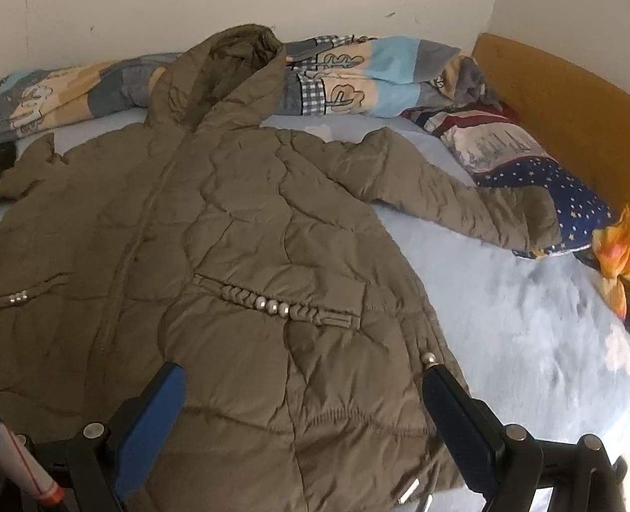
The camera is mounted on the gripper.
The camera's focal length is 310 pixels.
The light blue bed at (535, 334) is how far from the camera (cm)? Roughly 31.6 cm.
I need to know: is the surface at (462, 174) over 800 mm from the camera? no
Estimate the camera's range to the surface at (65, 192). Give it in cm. I'd estimate 34.0 cm.
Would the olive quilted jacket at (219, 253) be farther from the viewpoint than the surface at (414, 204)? no
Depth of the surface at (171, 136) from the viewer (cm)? 50.7 cm or so.
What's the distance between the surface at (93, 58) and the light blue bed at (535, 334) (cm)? About 162.0 cm apart.
